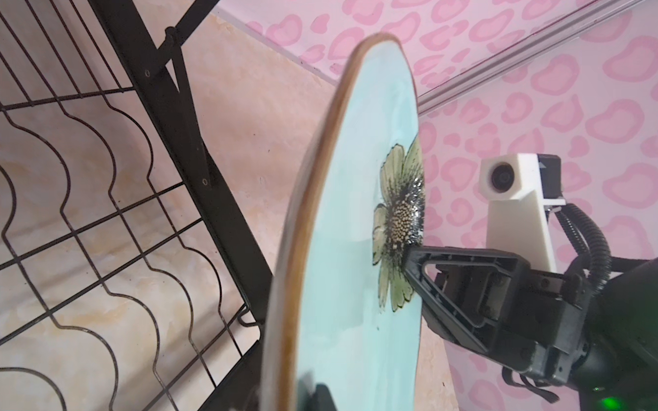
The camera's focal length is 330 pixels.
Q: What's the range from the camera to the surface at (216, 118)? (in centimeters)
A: That's 37.6 cm.
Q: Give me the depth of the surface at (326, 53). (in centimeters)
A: Approximately 61.3 cm.
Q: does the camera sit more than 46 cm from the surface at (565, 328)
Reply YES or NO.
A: NO
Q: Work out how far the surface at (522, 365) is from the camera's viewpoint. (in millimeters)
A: Its depth is about 207 mm.
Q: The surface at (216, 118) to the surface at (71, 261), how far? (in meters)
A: It's about 0.216 m.
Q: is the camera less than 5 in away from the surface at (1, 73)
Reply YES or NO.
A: NO
